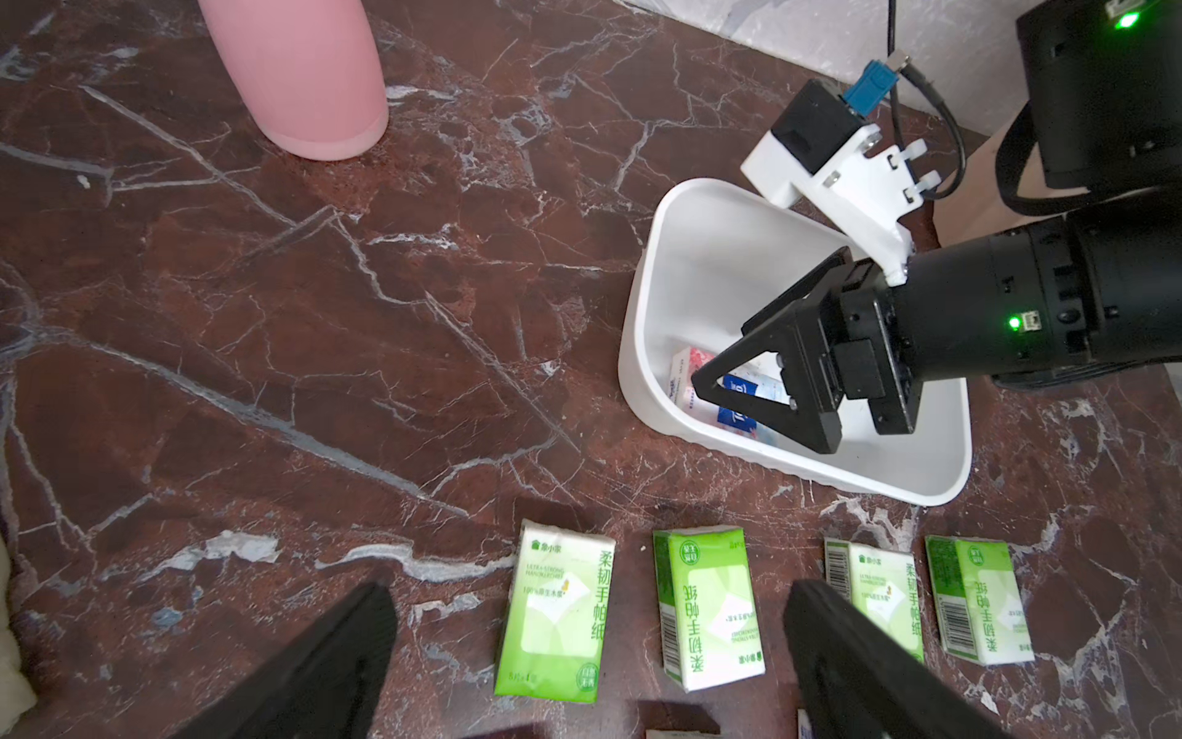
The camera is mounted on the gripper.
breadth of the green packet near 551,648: 5 centimeters
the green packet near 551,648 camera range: 21 centimeters
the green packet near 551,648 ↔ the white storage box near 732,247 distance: 27 centimeters
